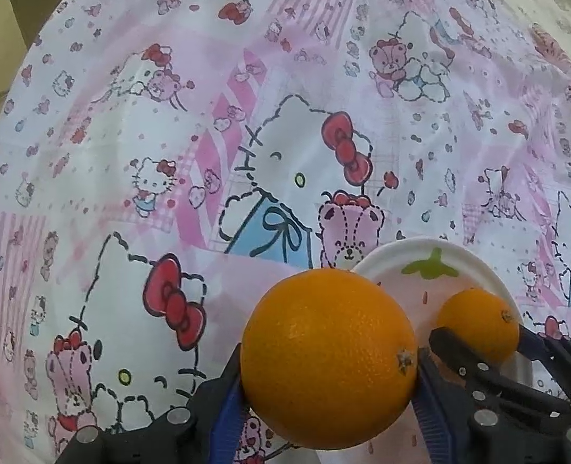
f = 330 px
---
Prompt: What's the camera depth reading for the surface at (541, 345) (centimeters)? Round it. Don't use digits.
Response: Seventeen centimetres.

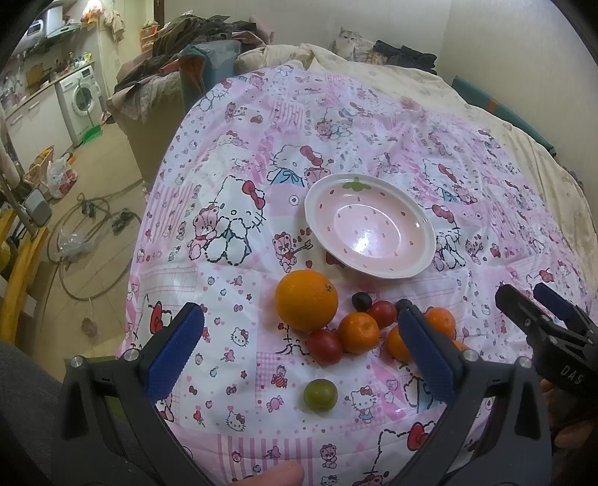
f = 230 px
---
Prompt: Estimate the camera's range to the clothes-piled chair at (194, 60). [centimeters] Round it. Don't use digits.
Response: Thirty-three centimetres.

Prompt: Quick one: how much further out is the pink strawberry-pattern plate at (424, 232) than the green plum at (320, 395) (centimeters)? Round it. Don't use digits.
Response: Fifteen centimetres.

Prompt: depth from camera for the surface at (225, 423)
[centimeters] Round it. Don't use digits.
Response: Fourteen centimetres.

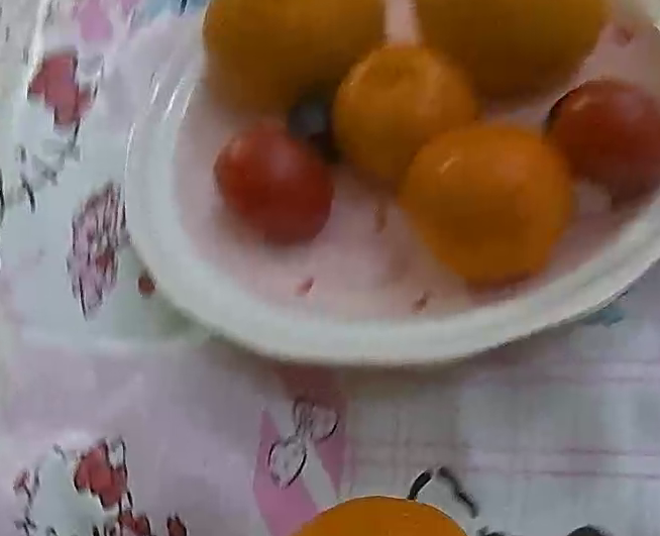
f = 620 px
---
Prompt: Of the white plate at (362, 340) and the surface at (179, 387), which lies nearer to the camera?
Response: The white plate at (362, 340).

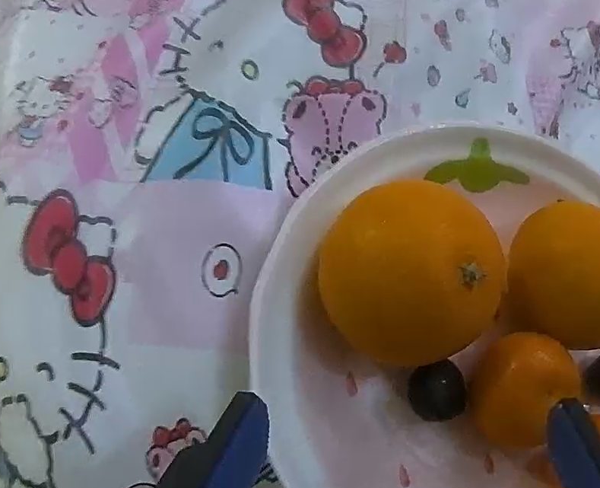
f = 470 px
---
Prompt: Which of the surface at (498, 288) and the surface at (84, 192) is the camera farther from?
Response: The surface at (84, 192).

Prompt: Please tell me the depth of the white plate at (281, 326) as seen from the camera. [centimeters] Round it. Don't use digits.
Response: Fifteen centimetres.

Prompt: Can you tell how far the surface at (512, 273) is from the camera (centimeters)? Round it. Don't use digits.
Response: Seventeen centimetres.

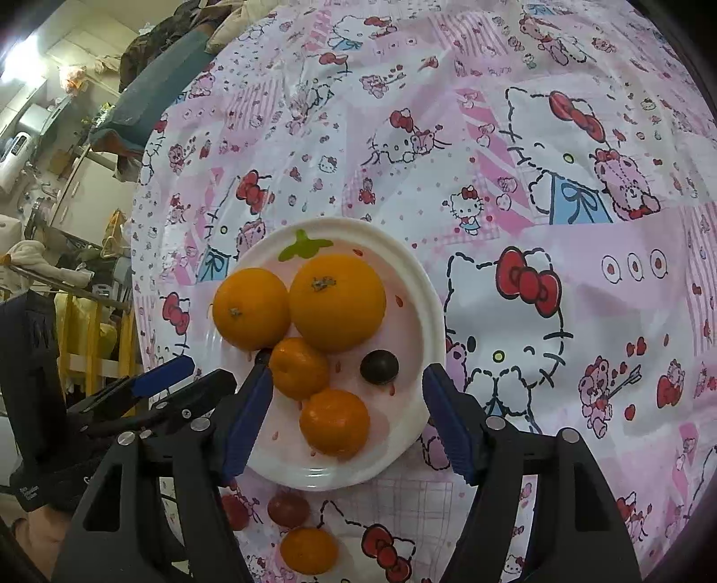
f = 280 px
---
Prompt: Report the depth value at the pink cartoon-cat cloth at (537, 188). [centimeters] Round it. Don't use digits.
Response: Fourteen centimetres.

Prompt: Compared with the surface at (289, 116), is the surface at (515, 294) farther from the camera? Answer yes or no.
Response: No.

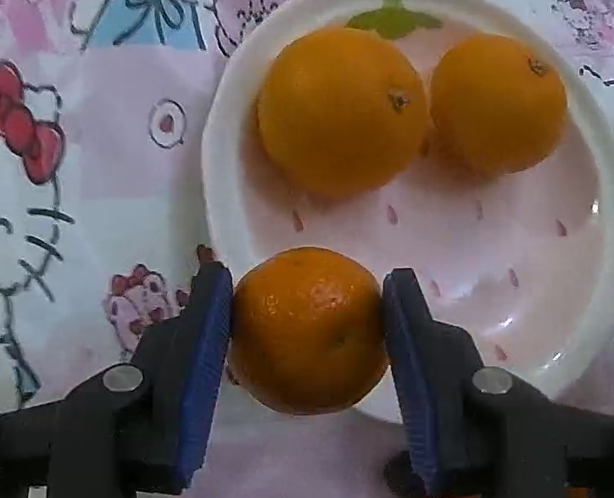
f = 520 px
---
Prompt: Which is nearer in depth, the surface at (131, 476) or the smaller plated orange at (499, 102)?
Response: The surface at (131, 476).

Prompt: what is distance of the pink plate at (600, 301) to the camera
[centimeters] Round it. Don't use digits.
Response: Twenty-one centimetres.

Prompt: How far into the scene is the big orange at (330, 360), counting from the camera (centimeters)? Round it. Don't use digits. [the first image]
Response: Eight centimetres.

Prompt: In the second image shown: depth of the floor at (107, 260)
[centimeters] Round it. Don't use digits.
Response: Seventy-four centimetres.

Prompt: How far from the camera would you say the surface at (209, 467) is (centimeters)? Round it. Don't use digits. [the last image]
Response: Eighteen centimetres.

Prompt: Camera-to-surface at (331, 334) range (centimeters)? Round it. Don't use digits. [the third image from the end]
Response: Seventeen centimetres.

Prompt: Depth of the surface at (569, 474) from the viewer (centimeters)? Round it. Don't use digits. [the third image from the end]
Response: Eight centimetres.

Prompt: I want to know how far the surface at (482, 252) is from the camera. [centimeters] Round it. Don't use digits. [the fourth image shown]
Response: Fourteen centimetres.

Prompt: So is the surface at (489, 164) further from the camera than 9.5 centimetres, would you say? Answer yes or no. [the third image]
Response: Yes.

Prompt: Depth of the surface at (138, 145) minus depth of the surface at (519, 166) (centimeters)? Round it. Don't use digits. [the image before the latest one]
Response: Sixteen centimetres.

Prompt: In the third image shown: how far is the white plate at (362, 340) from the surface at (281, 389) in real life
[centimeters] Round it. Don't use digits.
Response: Four centimetres.

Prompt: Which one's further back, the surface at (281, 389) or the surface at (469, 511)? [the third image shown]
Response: The surface at (281, 389).

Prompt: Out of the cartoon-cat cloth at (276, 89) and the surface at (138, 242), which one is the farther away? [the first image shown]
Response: The cartoon-cat cloth at (276, 89).

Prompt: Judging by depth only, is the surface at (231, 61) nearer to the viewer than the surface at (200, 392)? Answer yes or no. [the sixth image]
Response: No.

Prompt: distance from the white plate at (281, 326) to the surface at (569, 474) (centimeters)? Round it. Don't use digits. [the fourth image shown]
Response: Ten centimetres.

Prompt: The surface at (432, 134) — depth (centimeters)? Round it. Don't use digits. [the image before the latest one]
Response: Nineteen centimetres.

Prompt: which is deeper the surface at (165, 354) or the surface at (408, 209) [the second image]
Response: The surface at (408, 209).

